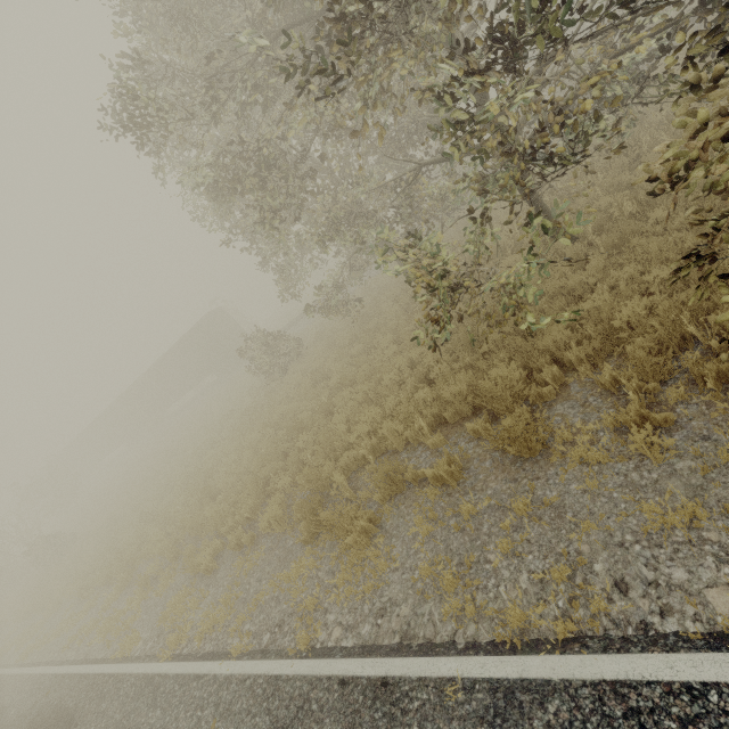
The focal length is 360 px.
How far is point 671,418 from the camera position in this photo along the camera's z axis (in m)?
3.92

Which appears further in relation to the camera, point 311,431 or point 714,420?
point 311,431

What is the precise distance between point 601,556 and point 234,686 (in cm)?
512

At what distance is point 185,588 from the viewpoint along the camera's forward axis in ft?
27.6

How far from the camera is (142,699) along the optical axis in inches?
242

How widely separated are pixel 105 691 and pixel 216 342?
81.9 feet

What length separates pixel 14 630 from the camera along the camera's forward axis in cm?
1605

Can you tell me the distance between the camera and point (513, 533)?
13.9ft

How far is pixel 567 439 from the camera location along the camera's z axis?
15.3ft

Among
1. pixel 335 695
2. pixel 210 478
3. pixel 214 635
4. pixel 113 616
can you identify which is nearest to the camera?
pixel 335 695

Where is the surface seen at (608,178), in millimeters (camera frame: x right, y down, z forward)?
(5928, -4519, 8844)

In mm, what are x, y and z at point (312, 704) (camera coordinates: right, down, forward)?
(-582, 3815, 4090)

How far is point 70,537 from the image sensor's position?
2167 cm

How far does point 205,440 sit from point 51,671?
9052 millimetres

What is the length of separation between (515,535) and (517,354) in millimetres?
3137

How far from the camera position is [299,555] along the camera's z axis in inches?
262

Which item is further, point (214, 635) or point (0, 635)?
point (0, 635)

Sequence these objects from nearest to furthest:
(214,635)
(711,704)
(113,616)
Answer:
1. (711,704)
2. (214,635)
3. (113,616)

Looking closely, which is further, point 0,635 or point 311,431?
point 0,635

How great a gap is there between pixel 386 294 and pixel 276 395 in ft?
22.1

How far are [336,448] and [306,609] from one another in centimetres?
359

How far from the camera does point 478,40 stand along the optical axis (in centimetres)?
374
